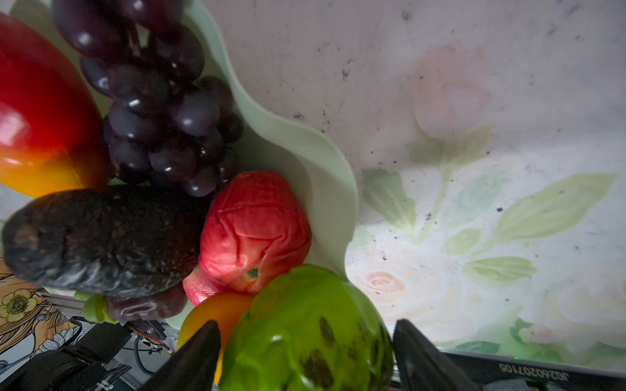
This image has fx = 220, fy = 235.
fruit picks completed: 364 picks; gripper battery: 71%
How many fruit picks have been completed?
364 picks
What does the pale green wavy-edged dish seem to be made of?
Plastic
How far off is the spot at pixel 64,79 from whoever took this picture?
approx. 86mm
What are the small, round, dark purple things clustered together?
A bunch of grapes
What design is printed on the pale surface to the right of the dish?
It has a faded floral design with pink flowers and green leaves.
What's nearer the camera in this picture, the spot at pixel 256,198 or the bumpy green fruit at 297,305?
the bumpy green fruit at 297,305
